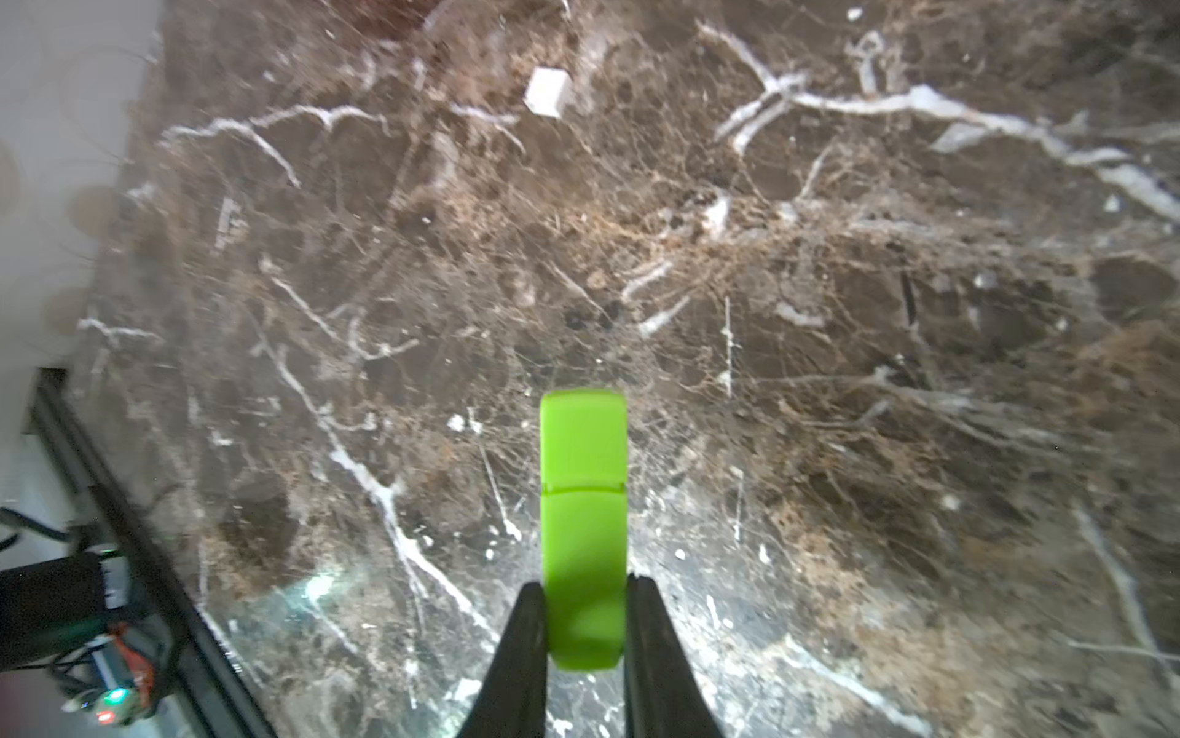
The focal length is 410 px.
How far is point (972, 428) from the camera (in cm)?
12.4
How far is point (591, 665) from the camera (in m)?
0.090
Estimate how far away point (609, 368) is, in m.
0.174
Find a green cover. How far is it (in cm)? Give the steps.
Position in the image: (584, 416)
Edges: (583, 389), (586, 670)
Size in the image = sqrt((586 - 583)^2 + (670 - 389)^2) = 281 px
Physical size: about 5.8 cm
Distance = focal length * physical size / size in the image = 410 * 5.8 / 281 = 8.5 cm
